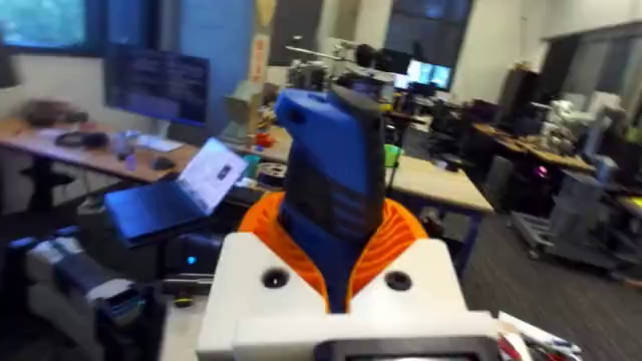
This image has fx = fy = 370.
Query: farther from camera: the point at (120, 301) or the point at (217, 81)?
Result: point at (217, 81)
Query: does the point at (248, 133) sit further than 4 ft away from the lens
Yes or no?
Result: Yes.
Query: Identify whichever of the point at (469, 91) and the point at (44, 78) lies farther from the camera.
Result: point at (469, 91)
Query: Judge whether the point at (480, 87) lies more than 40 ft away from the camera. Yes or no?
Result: No.
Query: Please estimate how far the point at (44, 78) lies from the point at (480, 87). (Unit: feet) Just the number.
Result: 21.8
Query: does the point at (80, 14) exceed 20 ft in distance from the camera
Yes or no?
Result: No.
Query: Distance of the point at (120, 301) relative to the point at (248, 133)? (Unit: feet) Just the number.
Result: 6.7
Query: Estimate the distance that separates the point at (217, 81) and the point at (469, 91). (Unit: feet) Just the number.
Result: 17.8
